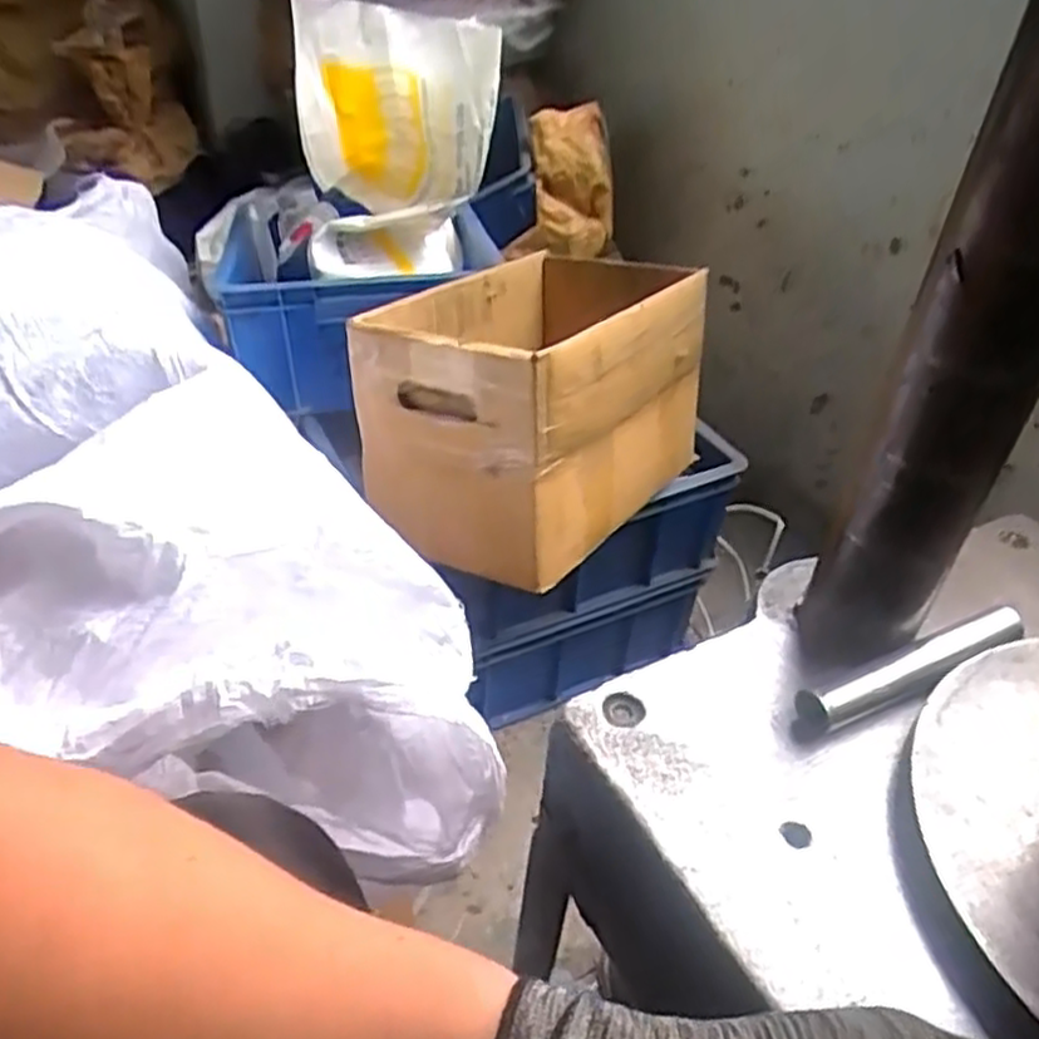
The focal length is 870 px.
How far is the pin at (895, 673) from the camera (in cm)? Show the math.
Edge pixels: (794, 721), (1022, 623)
Actual size ≈ 13.6 cm
Size in pixels = √((1022 − 794)² + (721 − 623)²) = 248 px
Depth = focal length × actual size ÷ size in pixels = 870 × 13.6 ÷ 248 = 47.7 cm
